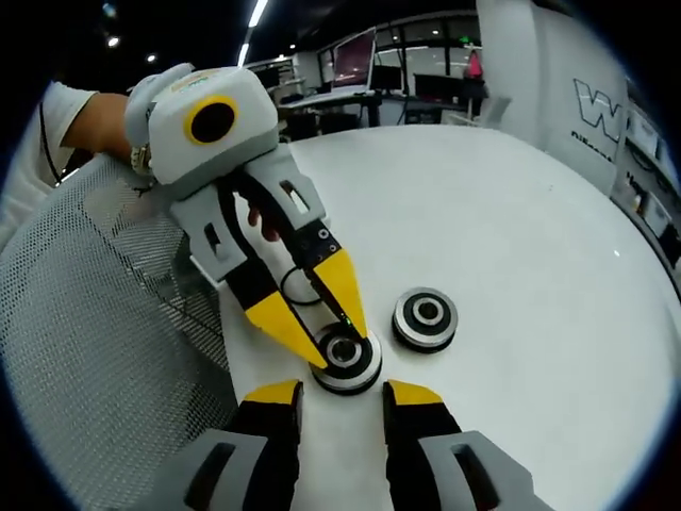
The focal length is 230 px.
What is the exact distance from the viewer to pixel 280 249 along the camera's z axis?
0.21 metres

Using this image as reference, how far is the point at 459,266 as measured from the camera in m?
0.18

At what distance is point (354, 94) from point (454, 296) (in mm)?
624

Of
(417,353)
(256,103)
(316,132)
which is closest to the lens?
(256,103)

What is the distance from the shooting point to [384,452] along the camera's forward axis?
9.2cm

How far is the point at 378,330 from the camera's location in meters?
0.14

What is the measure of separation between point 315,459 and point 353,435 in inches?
1.03

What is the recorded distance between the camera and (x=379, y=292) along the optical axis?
0.548 ft

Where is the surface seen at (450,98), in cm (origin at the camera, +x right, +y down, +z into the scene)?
(123.3, -198.1, 181.2)

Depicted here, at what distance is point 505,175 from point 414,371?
41.7 cm

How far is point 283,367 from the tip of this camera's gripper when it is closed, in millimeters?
43

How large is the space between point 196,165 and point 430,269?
0.18m

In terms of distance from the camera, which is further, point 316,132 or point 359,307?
point 316,132

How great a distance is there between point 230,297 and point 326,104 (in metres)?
0.64

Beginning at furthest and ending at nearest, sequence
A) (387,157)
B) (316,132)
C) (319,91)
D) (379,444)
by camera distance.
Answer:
(319,91), (316,132), (387,157), (379,444)

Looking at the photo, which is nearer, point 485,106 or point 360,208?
point 360,208

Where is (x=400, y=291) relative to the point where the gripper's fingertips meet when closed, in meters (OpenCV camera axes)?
(0.039, -0.046, 0.040)

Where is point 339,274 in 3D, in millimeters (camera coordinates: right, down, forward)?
(-2, 2, 117)

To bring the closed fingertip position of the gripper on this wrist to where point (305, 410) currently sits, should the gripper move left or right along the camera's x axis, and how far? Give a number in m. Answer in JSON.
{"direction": "left", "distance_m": 0.026}

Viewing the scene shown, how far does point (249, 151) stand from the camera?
99 millimetres

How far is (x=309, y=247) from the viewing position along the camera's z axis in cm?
11.5

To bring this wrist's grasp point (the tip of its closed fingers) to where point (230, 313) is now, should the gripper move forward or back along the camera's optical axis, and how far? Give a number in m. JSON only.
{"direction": "forward", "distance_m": 0.036}

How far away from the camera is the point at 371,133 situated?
1.644ft

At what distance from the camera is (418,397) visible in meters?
0.08

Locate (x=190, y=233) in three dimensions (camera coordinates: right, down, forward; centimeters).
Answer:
(-8.1, -2.0, 9.9)

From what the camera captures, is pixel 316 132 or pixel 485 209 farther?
pixel 316 132

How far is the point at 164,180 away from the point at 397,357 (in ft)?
0.53
